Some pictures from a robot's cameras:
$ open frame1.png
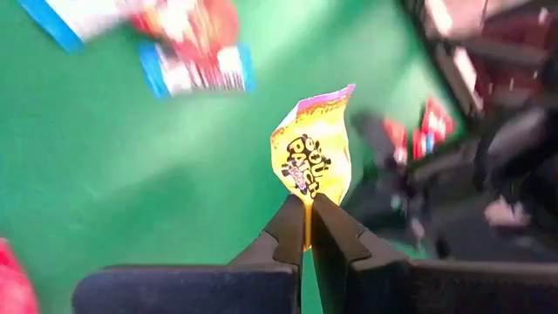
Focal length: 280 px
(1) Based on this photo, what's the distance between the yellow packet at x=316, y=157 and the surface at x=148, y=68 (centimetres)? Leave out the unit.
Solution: 17.0
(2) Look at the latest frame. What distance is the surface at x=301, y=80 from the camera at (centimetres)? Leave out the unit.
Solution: 31.3
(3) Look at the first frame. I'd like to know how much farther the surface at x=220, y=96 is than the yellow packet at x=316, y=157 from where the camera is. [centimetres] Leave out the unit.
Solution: 14.5
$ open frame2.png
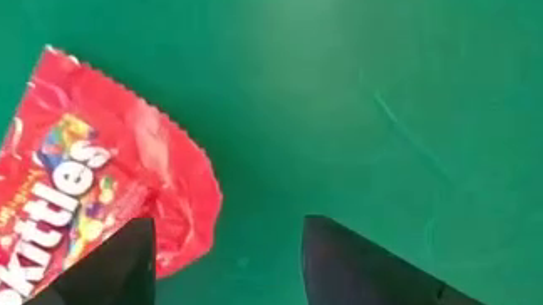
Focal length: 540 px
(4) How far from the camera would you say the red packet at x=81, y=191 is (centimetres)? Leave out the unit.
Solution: 14.3
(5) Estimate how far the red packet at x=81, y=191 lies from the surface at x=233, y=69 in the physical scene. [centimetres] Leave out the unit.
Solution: 5.6
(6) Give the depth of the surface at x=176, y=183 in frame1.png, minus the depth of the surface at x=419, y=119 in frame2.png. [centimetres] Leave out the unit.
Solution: 5.2
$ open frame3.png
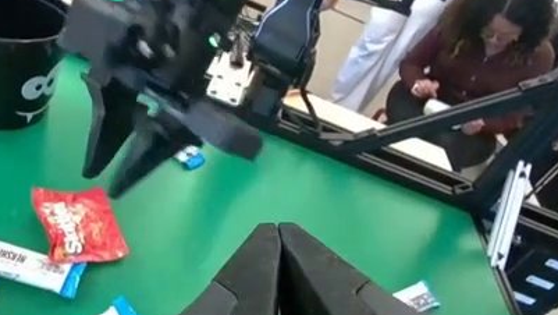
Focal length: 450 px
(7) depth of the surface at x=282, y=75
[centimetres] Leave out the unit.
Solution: 61.7
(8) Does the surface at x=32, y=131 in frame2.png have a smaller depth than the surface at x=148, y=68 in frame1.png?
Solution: yes
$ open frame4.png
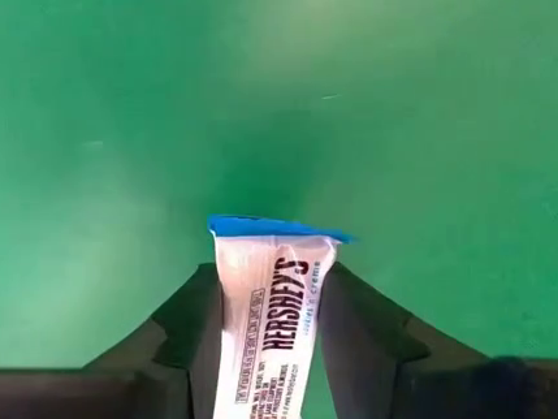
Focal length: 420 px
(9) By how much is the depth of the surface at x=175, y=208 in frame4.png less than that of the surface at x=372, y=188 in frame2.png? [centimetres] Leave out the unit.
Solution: 4.2
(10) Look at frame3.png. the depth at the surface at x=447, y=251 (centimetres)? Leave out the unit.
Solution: 61.0
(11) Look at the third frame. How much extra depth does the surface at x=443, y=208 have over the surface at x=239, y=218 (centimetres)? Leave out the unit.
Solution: 19.5
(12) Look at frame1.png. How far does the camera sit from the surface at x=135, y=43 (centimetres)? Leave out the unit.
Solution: 20.9
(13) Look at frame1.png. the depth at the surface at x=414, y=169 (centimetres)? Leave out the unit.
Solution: 25.1
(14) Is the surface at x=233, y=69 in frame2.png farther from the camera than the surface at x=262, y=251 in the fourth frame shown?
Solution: yes
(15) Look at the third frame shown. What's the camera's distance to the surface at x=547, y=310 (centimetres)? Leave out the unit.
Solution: 80.7
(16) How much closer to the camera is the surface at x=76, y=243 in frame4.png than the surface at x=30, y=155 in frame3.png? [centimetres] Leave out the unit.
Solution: 32.6
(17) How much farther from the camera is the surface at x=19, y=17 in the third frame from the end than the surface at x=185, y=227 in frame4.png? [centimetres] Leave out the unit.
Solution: 2.8
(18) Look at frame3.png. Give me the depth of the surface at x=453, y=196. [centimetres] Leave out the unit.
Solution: 70.7
